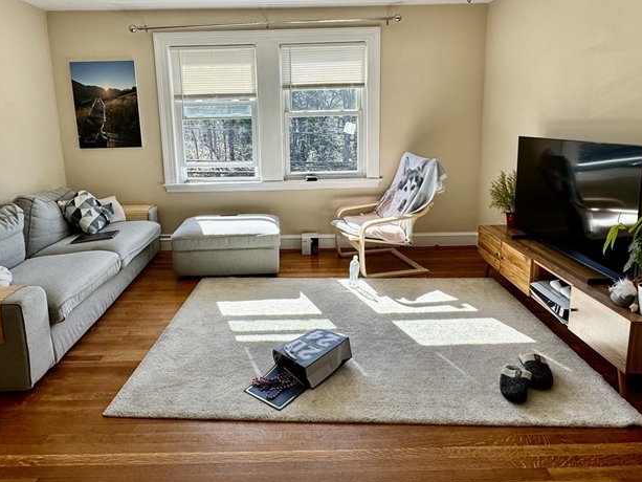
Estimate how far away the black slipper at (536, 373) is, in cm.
213.5
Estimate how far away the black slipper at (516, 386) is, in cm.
206.1
